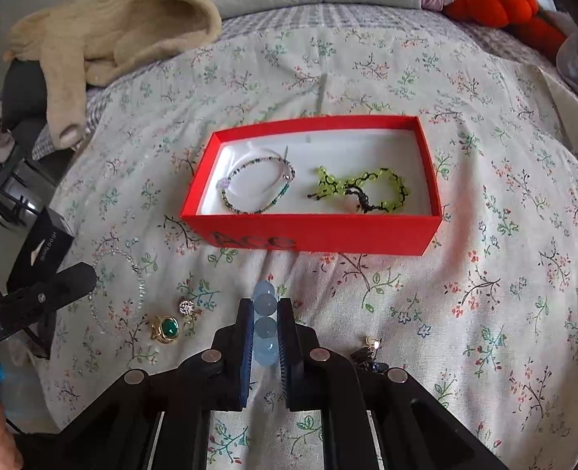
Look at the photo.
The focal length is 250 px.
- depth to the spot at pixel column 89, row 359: 18.1 centimetres
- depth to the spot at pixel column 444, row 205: 19.0 centimetres
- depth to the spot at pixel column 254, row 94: 34.5 centimetres
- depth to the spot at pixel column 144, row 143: 32.6 centimetres
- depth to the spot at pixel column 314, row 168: 19.0 centimetres
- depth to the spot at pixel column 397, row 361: 14.5 centimetres
